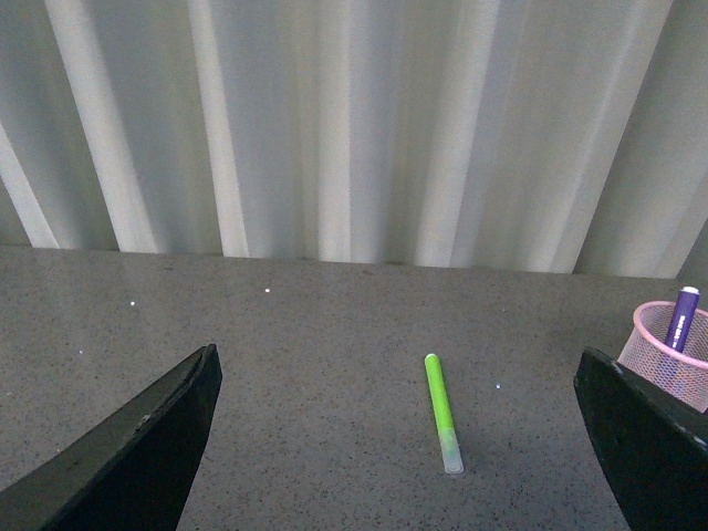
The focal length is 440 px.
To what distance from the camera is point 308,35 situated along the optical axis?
0.512 meters

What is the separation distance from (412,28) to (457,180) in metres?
0.190

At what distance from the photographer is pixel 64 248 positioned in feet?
2.205

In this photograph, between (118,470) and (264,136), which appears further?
(264,136)

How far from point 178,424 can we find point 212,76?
20.43 inches

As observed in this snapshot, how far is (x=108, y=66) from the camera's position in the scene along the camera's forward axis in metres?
0.517

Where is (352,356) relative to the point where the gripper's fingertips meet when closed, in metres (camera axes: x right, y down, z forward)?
(-0.010, 0.071, 0.384)

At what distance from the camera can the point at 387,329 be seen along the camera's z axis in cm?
53.1

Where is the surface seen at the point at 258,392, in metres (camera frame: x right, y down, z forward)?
(-0.094, 0.119, 0.436)

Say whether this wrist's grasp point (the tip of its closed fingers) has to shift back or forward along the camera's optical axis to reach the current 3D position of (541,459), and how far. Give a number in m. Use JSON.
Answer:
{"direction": "forward", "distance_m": 0.276}

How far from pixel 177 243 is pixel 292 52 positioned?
0.336 metres

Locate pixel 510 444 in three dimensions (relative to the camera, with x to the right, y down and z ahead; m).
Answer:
(0.140, 0.153, 0.392)

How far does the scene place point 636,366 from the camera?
401mm

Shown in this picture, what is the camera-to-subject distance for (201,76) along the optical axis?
20.38 inches

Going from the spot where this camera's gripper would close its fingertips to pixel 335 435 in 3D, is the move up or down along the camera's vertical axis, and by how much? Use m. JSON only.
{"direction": "down", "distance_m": 0.125}

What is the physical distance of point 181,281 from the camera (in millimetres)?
607

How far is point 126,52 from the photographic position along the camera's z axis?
0.522 m

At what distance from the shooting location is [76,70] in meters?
0.513

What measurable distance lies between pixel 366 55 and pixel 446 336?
33.8cm

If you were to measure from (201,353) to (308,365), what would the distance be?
386 millimetres

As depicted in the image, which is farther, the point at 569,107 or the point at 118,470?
the point at 569,107

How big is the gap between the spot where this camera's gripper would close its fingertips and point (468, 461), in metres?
0.320

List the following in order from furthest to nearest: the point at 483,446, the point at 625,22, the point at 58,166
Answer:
the point at 58,166
the point at 625,22
the point at 483,446

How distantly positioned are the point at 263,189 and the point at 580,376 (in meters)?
0.561

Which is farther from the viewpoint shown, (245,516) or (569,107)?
(569,107)

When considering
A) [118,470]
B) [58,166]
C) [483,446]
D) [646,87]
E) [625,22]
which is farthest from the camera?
[58,166]

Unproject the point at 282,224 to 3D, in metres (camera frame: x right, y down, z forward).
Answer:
(-0.105, -0.071, 0.655)
